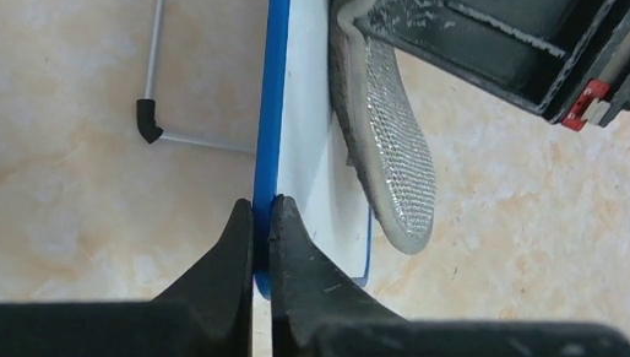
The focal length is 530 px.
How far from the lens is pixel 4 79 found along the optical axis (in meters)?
0.263

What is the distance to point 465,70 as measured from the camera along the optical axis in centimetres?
21.3

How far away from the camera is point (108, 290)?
279 millimetres

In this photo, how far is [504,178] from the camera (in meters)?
0.452

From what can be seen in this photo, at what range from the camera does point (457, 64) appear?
0.216 m

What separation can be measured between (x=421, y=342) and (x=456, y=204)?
0.399 meters

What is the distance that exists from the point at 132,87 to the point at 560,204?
37.6 centimetres

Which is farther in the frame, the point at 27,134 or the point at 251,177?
the point at 251,177

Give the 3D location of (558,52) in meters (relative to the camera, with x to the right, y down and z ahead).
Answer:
(0.090, -0.047, 0.203)

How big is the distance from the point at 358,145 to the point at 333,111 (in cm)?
1.9

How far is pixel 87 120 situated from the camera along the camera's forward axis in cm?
28.4

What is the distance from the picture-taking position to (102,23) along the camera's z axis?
0.964ft

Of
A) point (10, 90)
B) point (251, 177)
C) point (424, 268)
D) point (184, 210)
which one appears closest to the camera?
point (10, 90)

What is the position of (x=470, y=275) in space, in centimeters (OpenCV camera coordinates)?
(11.5, 7.2, 41.6)

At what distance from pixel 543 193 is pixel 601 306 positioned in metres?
0.113

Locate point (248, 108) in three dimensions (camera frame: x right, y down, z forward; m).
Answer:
(-0.044, -0.045, 0.337)

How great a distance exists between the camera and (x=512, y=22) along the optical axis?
20.9 centimetres

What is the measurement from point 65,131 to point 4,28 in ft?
0.211

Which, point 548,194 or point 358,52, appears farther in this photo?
point 548,194

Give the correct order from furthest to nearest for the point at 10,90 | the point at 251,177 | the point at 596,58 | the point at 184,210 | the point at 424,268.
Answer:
the point at 424,268 > the point at 251,177 > the point at 184,210 > the point at 10,90 > the point at 596,58

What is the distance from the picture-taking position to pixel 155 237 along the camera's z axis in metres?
0.296

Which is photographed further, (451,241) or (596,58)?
(451,241)

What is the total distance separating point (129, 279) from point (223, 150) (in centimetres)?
9.4
